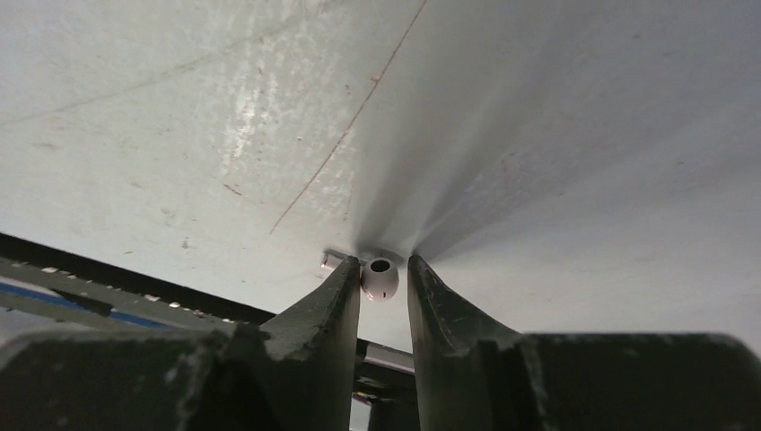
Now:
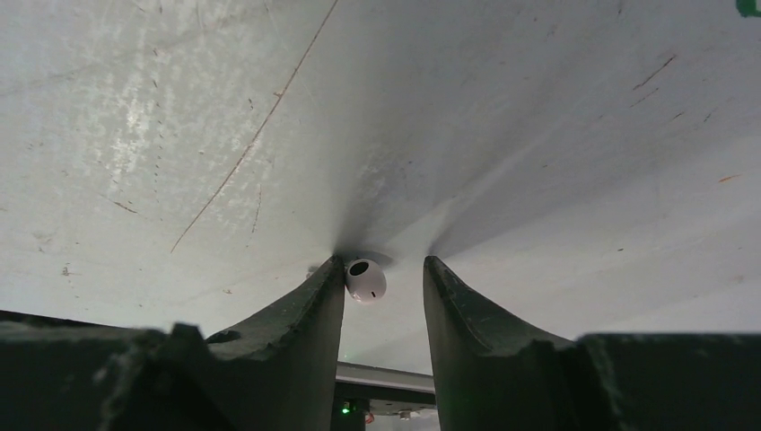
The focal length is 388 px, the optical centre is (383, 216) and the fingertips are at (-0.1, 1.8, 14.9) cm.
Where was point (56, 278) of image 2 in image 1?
[178, 250]
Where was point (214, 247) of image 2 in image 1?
[309, 232]
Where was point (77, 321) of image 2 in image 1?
[192, 289]
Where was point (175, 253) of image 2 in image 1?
[273, 235]
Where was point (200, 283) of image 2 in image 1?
[295, 265]
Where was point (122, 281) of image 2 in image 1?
[229, 257]
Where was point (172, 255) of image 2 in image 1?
[271, 237]
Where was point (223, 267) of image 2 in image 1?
[315, 251]
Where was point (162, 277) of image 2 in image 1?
[262, 256]
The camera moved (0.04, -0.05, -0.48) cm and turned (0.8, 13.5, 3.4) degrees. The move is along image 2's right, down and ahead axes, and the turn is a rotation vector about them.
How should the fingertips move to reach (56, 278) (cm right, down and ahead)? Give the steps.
In image 1: (178, 250)
Lens distortion: small, but there's too little parallax to triangulate reliably
Depth ≈ 15.1 cm
Right of the camera ≈ -12.9 cm
Down from the camera ≈ 2.5 cm
Offset = (right, down, depth) - fingertips = (-12.9, 2.5, 15.1) - (-0.1, 1.8, 14.9) = (-12.8, 0.7, 0.2) cm
Between the fingers? no
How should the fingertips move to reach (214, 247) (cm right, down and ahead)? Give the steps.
In image 1: (309, 232)
Lens distortion: small
Corrected for the turn = (309, 232) rotated by (-0.8, -13.5, -3.4) degrees = (209, 246)
Shift in x = 209 - 214 = -5 px, too small to triangulate
Depth ≈ 13.7 cm
Right of the camera = (x - centre x) × depth / focal length = (214 - 383) × 13.7 / 388 = -6.0 cm
Down from the camera = (y - centre y) × depth / focal length = (247 - 216) × 13.7 / 388 = 1.1 cm
Offset = (right, down, depth) - fingertips = (-6.0, 1.1, 13.7) - (-0.1, 1.8, 14.9) = (-5.9, -0.7, -1.2) cm
Between the fingers? no
